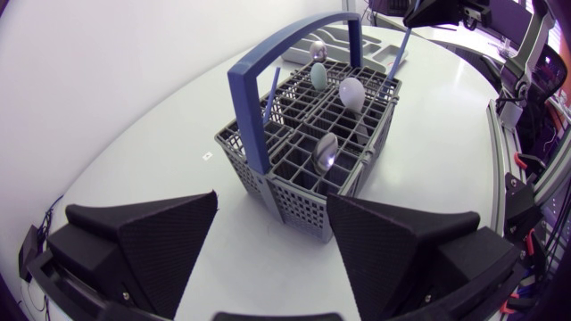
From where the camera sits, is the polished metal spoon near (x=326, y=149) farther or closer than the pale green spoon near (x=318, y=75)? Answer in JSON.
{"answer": "closer"}

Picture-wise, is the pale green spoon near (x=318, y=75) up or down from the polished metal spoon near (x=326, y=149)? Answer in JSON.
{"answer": "up"}

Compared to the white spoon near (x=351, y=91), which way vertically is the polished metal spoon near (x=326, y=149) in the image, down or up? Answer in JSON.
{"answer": "down"}

